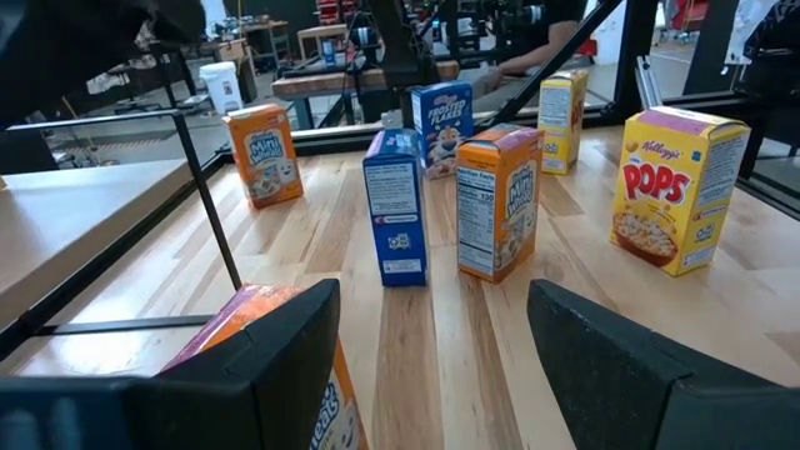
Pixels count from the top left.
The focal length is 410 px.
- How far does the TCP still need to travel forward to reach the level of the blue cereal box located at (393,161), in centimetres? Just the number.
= 21.4
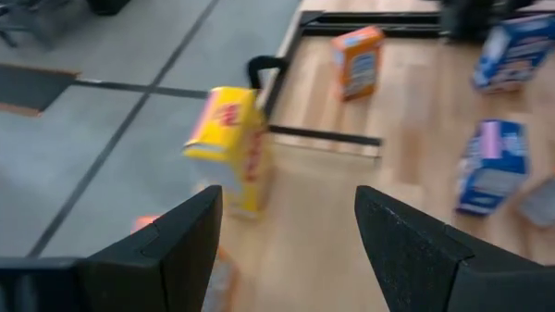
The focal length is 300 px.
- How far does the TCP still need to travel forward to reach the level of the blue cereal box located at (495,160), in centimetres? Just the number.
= 21.3
